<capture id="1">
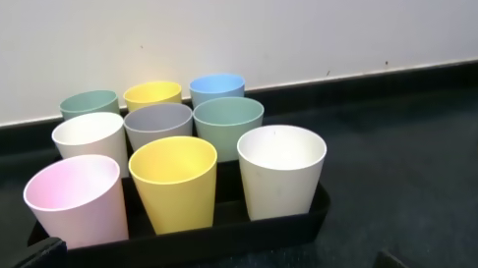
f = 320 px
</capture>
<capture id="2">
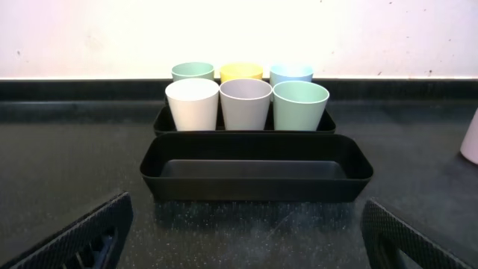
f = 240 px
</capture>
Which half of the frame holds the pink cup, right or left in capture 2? Right
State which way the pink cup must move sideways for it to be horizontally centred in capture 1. Right
